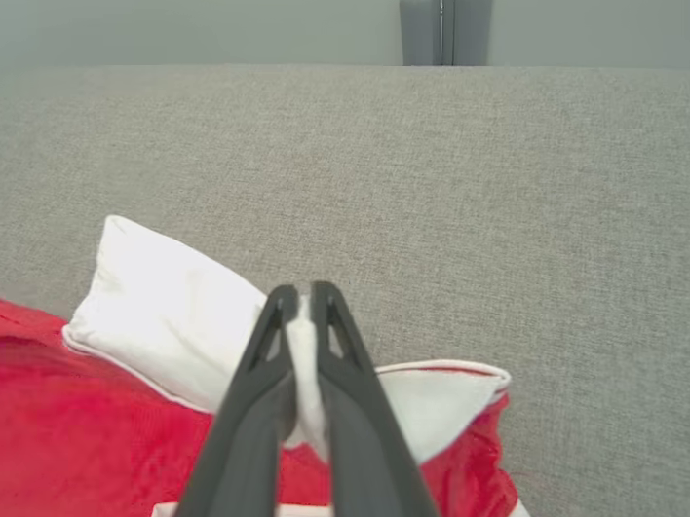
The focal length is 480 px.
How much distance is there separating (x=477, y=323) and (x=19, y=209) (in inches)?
12.22

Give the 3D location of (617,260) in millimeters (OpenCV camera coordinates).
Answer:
(127, 1, 243)

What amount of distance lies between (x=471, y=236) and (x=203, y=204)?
15.8 cm

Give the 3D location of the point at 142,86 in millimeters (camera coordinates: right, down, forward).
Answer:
(-168, -144, 382)

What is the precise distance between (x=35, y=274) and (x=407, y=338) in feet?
0.76

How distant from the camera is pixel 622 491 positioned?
0.641ft

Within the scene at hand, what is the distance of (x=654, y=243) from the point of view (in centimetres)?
24.5

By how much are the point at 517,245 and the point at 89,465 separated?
238 mm

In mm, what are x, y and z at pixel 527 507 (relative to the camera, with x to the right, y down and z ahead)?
(71, 97, 196)

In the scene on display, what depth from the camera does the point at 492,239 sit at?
25.6 cm

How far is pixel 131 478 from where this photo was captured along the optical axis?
21.6 cm

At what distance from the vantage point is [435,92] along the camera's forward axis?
32.5 cm

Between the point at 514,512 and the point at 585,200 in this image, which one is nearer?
the point at 514,512

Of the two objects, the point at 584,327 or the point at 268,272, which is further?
the point at 268,272

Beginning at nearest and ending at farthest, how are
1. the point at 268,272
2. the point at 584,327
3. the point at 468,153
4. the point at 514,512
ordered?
the point at 514,512 → the point at 584,327 → the point at 268,272 → the point at 468,153

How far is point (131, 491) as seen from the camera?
0.21 metres

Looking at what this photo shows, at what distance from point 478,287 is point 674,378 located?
8.5 centimetres

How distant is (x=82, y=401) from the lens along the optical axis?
239 millimetres

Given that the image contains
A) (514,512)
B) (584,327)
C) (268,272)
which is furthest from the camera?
(268,272)

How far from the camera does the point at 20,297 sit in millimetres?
276

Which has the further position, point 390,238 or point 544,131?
point 544,131

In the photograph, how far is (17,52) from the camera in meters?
0.81

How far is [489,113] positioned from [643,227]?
10.9 cm
